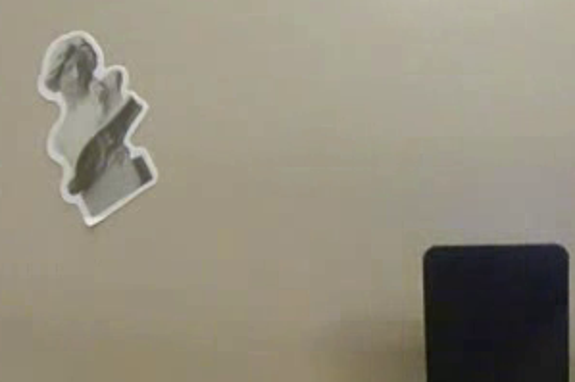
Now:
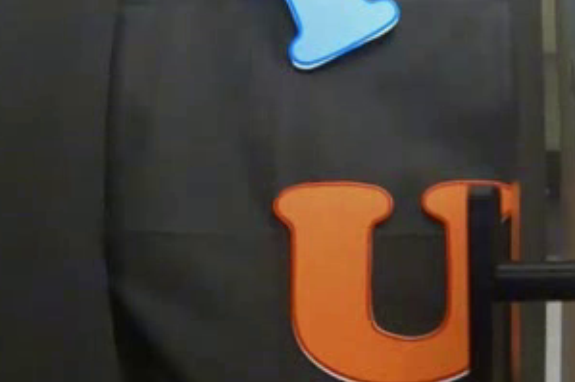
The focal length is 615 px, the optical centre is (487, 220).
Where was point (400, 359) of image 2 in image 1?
out of view
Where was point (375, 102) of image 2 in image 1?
hidden
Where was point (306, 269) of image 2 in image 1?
hidden
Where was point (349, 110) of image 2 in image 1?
hidden
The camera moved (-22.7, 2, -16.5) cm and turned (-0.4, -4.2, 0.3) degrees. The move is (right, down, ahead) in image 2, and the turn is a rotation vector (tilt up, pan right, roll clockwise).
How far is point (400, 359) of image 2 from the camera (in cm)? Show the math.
In image 1: out of view, so can't triangulate
Estimated depth ≈ 78.6 cm
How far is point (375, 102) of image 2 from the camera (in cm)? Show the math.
In image 1: hidden, so can't triangulate
Estimated depth ≈ 80.4 cm
